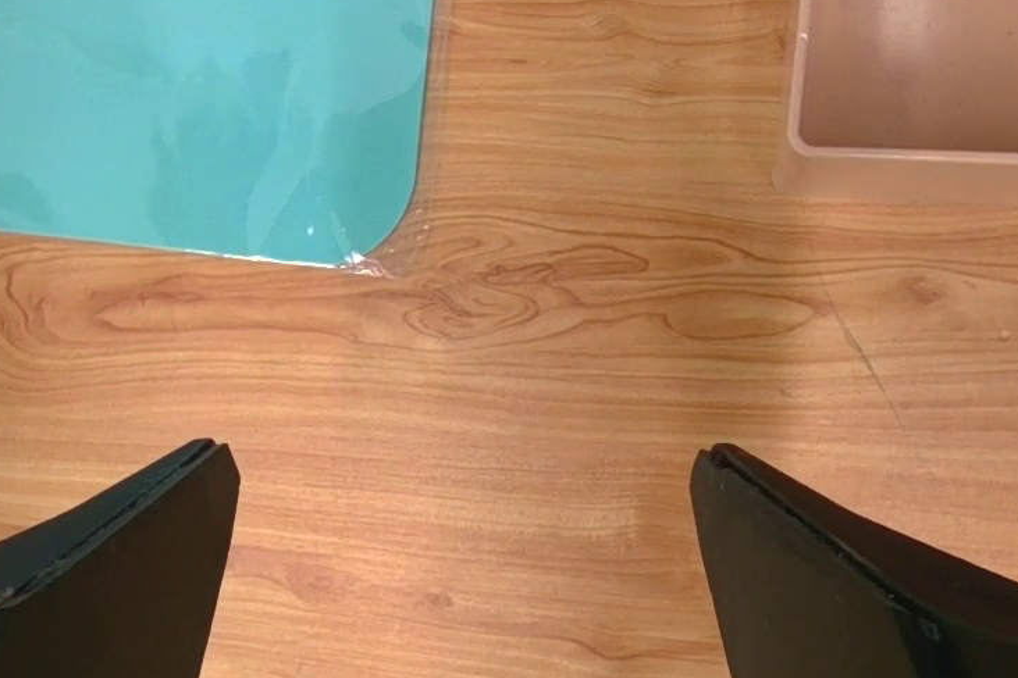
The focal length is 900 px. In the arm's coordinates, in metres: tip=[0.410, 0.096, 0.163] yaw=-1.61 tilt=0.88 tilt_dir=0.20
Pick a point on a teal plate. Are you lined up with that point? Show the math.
Teal plate: pixel (141, 22)
Going straight down, the gripper lands at: (587, 392)
Gap right in the image ≈ -0.162 m
Gap up in the image ≈ 0.134 m
Image right, in the arm's axes = (cos(yaw), sin(yaw)) = (cos(-1.61), sin(-1.61)) = (-0.039, -0.999)
Image up, in the arm's axes = (-sin(yaw), cos(yaw)) = (0.999, -0.039)
Move = gap right * image right + gap up * image up = -0.162 * (-0.039, -0.999) + 0.134 * (0.999, -0.039) = (0.140, 0.157) m
Goal = tip + move = (0.410, 0.096) + (0.140, 0.157) = (0.550, 0.253) m
Distance to move = sqrt(0.140^2 + 0.157^2) = 0.210 m
Lined up (within 0.02 m)? 0.210 >= 0.02, so no
